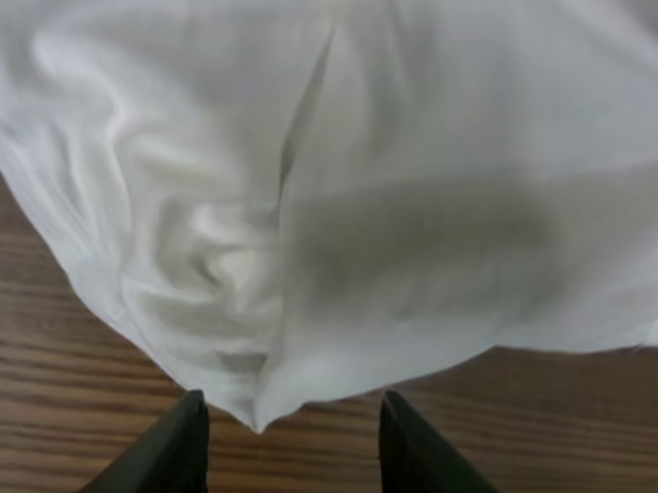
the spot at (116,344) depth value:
5.0 in
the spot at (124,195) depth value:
4.3 in
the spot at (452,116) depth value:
5.1 in
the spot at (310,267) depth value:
5.2 in
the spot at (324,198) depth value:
5.1 in
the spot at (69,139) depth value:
4.0 in
